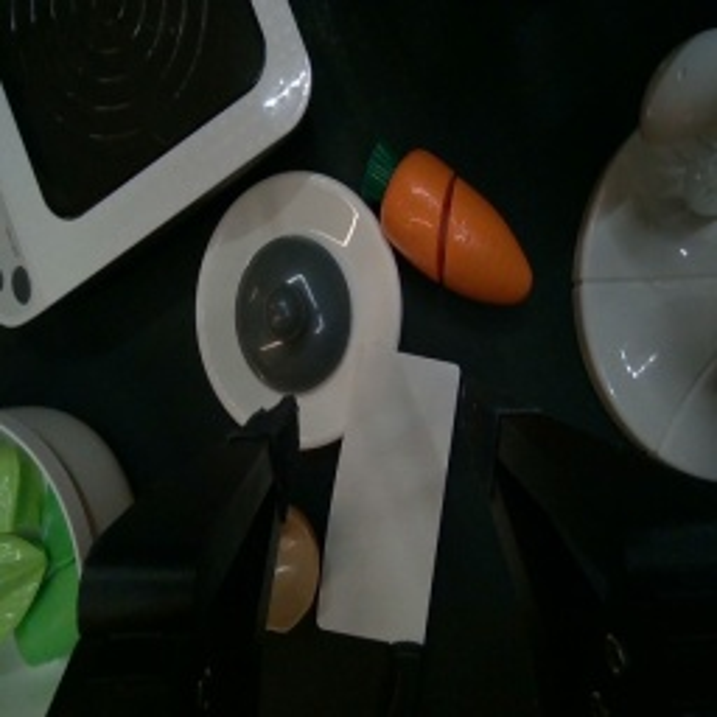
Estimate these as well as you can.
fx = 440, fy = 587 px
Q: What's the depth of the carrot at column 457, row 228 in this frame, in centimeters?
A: Estimated at 19.4 centimeters.
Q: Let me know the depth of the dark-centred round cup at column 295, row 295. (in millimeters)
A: The depth is 206 millimeters.
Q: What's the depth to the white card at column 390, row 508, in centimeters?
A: 21.4 centimeters.
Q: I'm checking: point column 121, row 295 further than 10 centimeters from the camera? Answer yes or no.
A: Yes.
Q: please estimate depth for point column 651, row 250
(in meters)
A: Approximately 0.205 meters.
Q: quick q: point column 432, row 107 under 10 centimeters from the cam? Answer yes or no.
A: No.
